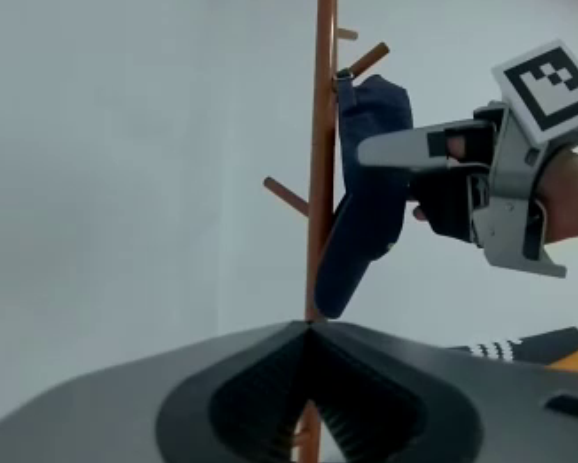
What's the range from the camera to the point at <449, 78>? The depth is 749 mm.
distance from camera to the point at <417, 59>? Around 750 mm.
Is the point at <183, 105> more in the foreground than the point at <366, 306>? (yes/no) yes
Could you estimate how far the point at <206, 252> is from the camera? Somewhere near 880 mm.
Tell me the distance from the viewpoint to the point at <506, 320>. It's roughly 833 mm from the lens.
